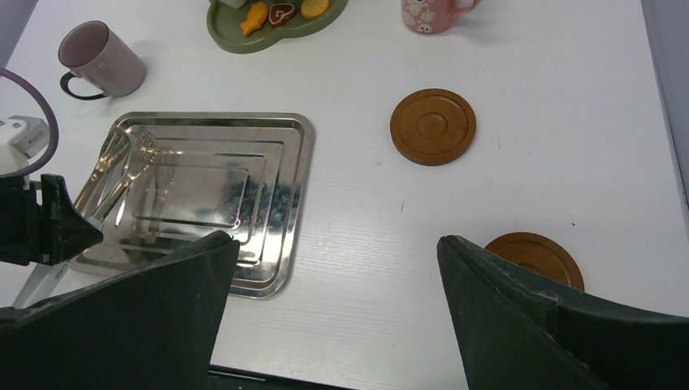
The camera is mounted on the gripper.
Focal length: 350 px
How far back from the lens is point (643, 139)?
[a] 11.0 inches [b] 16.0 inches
b

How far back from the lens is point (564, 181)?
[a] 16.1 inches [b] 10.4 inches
a

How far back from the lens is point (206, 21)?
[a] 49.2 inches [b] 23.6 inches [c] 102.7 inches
b

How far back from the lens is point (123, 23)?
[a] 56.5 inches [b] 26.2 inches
b

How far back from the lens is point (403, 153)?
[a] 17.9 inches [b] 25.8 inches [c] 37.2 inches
a

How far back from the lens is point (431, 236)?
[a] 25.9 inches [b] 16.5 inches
b

